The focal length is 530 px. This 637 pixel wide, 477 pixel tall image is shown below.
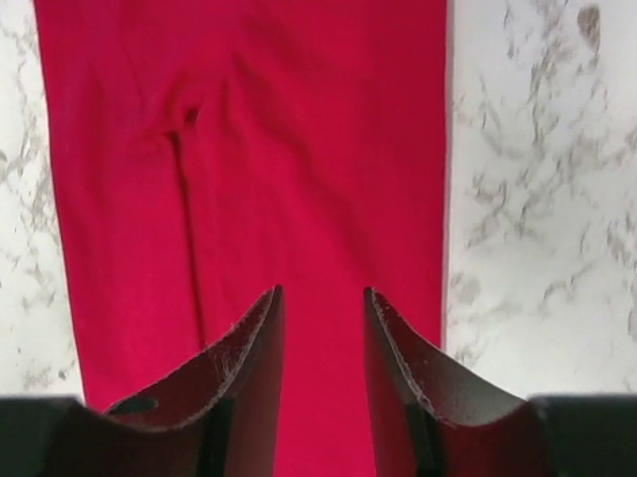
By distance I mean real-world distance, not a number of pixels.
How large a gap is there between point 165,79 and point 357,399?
0.578 ft

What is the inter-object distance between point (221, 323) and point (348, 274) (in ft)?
0.26

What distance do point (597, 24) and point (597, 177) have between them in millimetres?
52

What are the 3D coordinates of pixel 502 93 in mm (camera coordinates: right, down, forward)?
(69, -54, 194)

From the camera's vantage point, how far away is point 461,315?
21.8 cm

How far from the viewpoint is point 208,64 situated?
0.795 feet

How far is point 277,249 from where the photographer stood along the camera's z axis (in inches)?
9.80

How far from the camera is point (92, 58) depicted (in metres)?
0.27

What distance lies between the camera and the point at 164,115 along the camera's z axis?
0.26m

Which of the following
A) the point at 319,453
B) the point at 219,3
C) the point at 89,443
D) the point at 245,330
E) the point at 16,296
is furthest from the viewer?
the point at 16,296

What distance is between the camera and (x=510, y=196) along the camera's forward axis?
0.20m

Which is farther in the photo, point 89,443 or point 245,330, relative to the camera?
point 245,330

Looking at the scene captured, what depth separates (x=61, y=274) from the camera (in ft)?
1.10

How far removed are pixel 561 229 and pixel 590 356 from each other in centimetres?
5.0

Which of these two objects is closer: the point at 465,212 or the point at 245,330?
the point at 245,330

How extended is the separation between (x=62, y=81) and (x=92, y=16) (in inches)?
1.61

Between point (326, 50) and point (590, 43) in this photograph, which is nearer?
point (590, 43)

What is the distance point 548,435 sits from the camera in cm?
3.2

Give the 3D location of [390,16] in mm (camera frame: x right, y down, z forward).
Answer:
(28, -86, 203)

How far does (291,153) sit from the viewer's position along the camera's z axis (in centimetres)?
23.4

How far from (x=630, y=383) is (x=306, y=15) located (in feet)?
0.63

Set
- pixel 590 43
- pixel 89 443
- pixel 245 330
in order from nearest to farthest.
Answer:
pixel 89 443
pixel 245 330
pixel 590 43

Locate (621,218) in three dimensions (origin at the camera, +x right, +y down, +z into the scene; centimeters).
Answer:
(10.7, -0.7, 18.4)
